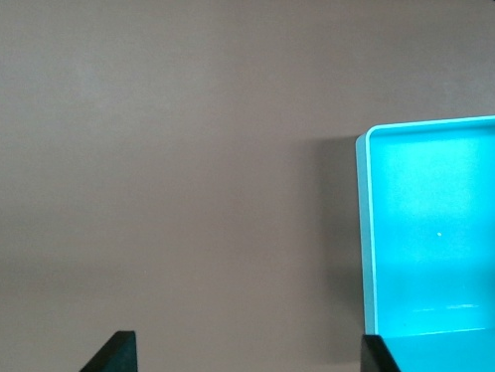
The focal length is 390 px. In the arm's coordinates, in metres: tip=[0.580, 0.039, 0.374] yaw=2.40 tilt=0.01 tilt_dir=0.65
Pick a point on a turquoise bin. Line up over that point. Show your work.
Turquoise bin: at (369, 239)
Going straight down, the gripper lands at: (268, 208)
Gap right in the picture ≈ 0.122 m
Gap up in the picture ≈ -0.027 m
Picture right, in the arm's axes = (cos(yaw), sin(yaw)) = (cos(2.40), sin(2.40)) = (-0.737, 0.675)
Picture up, in the arm's axes = (-sin(yaw), cos(yaw)) = (-0.675, -0.737)
Move = gap right × picture right + gap up × picture up = 0.122 × (-0.737, 0.675) + (-0.027) × (-0.675, -0.737) = (-0.072, 0.102) m
Goal = tip + move = (0.580, 0.039) + (-0.072, 0.102) = (0.508, 0.141) m
Length of the move = √((-0.072)² + 0.102²) = 0.125 m
Already lined up (within 0.02 m)? 0.125 ≥ 0.02, so no
